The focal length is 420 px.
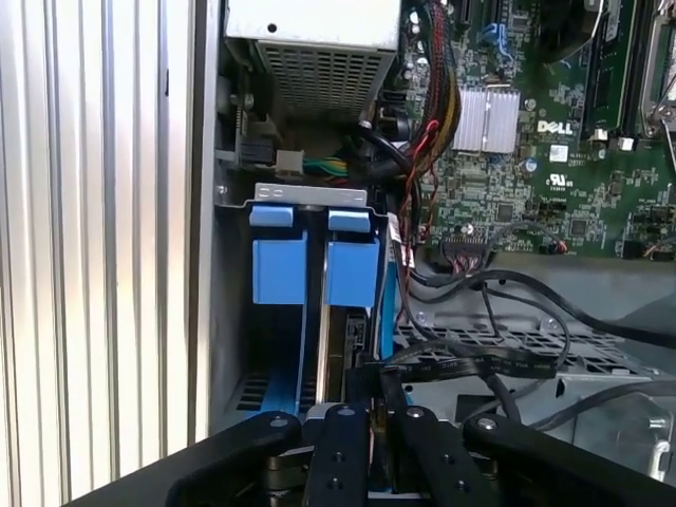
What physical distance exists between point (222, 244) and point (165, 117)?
18.4 centimetres

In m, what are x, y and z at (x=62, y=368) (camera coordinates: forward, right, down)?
(0.319, -0.212, 0.084)

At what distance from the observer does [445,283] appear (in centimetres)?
30.3

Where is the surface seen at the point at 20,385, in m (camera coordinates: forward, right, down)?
(0.319, -0.244, 0.097)

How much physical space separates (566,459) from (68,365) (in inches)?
13.73

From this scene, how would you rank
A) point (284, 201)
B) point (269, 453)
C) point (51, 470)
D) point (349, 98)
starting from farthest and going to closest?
1. point (51, 470)
2. point (349, 98)
3. point (284, 201)
4. point (269, 453)

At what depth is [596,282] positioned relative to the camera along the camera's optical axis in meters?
0.332

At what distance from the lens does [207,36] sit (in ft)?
0.471

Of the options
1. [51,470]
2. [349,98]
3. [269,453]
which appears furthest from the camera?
[51,470]

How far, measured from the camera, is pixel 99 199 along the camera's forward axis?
30.8 cm

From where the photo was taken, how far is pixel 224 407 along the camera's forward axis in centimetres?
20.5

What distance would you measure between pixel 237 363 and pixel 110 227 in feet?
0.522

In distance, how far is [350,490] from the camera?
7.4 centimetres

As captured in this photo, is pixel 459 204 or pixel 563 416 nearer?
pixel 563 416

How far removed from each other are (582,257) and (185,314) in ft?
1.030

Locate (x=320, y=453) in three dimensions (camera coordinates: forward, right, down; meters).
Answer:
(0.088, -0.004, 0.041)

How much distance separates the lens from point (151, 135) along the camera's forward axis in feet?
1.004

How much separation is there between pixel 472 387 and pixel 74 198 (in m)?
0.304

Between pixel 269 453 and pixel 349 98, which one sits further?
pixel 349 98

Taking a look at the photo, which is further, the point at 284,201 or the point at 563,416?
the point at 563,416

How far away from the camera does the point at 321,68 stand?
174 millimetres

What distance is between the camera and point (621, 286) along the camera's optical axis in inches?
13.10

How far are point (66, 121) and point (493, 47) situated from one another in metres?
0.310
